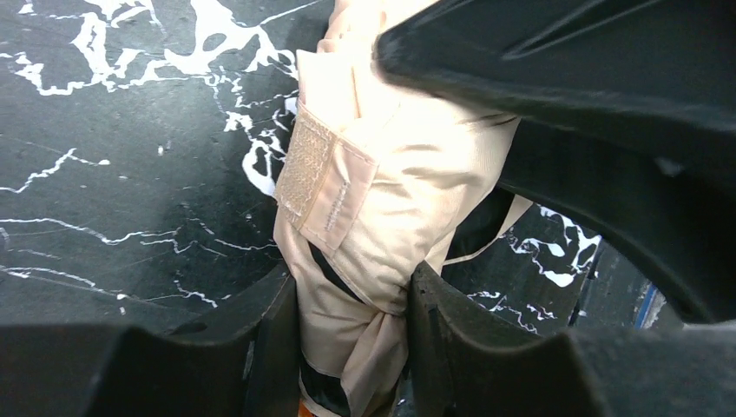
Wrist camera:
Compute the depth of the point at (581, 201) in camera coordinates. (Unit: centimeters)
About 12.9 centimeters.
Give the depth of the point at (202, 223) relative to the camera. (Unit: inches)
About 5.5 inches.
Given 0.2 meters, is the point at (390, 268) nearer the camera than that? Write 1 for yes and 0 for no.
1
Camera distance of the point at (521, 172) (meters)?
About 0.138 meters.
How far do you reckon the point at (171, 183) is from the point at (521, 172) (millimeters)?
About 128 millimeters.
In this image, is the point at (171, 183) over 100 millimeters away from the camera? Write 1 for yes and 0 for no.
1
